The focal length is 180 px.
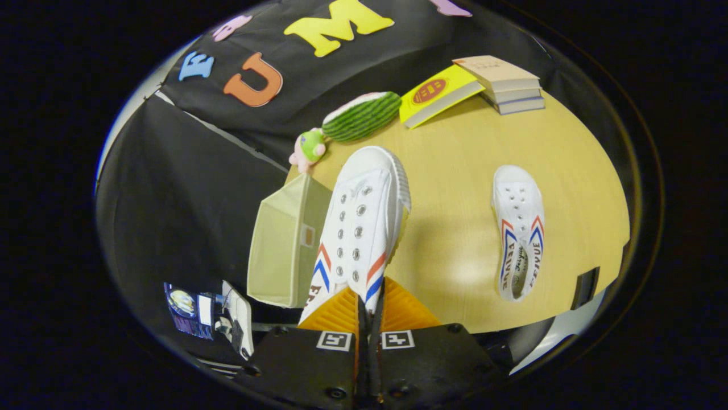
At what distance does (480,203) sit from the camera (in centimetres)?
28.6

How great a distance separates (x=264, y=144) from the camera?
85.9 centimetres

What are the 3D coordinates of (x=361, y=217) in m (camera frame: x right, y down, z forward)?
(-0.005, 0.008, 0.131)

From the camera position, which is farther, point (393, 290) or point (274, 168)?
point (274, 168)

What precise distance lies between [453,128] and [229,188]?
1.152 meters

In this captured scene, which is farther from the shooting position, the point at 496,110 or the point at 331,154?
the point at 331,154

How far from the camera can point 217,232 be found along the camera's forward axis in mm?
831

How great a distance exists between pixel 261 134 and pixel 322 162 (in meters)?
0.478

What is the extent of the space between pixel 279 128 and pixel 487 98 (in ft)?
2.960

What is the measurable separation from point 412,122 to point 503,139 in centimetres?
25.8

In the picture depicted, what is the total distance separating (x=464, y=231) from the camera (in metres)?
0.283

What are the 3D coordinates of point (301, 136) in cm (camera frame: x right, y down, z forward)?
(-25.7, -30.6, 61.3)

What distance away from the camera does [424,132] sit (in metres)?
0.448

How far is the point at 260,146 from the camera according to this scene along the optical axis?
2.856 ft

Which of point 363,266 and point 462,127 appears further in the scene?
point 462,127

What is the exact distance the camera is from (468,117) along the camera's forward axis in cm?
38.1

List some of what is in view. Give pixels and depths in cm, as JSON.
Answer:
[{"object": "beige fabric storage box", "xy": [282, 245], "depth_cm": 44.7}, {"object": "white canvas shoe", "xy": [360, 227], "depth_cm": 12.9}, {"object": "yellow book", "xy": [437, 94], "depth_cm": 37.5}, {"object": "watermelon-slice plush", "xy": [362, 116], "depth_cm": 47.6}, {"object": "wooden table", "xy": [455, 188], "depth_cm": 32.9}]

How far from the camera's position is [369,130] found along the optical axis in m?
0.529
